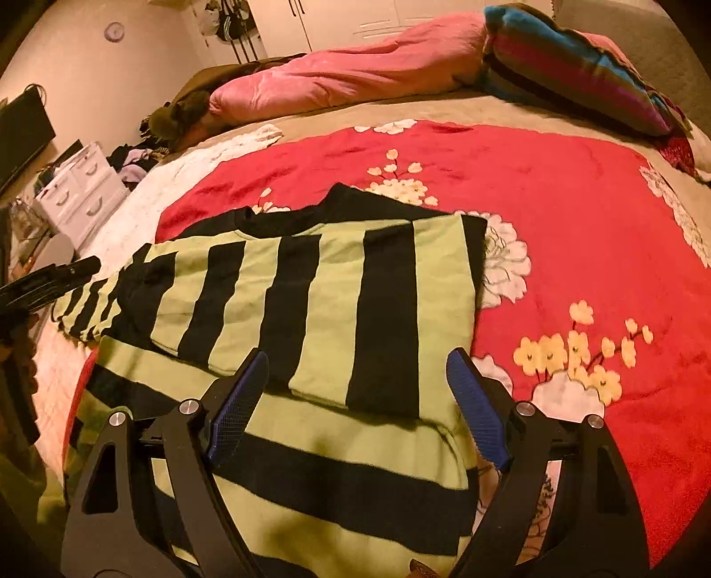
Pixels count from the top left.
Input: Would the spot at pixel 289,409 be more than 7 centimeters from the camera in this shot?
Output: yes
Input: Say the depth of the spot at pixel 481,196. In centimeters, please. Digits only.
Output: 26.1
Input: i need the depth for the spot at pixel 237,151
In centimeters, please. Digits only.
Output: 56.8
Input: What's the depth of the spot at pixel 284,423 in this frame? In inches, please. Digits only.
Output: 6.5
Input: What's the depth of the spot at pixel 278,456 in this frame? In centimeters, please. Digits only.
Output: 14.8
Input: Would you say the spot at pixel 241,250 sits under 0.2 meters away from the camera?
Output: no
